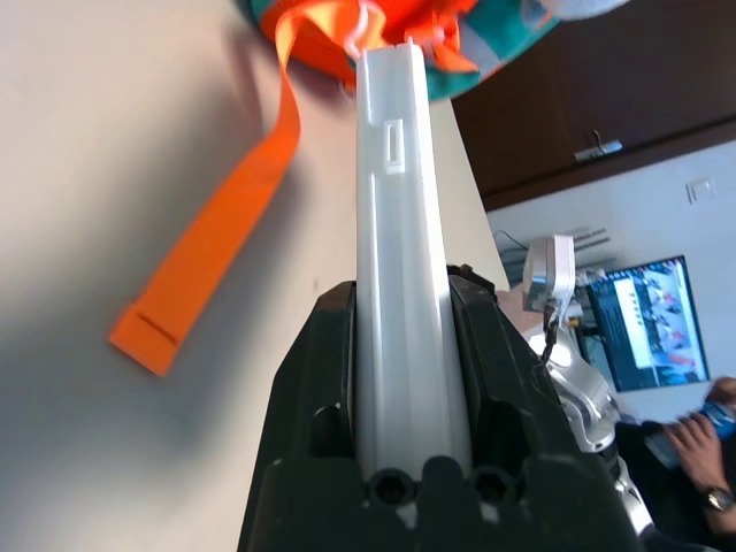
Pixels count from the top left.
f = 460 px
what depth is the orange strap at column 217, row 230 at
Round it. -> approx. 23 centimeters
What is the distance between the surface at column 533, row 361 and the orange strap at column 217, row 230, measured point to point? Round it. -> approx. 18 centimeters
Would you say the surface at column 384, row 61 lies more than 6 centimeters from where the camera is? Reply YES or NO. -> YES
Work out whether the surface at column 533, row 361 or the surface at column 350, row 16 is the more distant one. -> the surface at column 350, row 16
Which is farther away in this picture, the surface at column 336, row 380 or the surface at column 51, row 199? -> the surface at column 51, row 199
